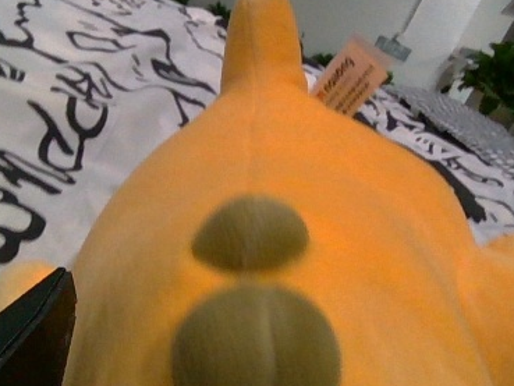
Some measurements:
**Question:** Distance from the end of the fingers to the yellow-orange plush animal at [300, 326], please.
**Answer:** 0.019m

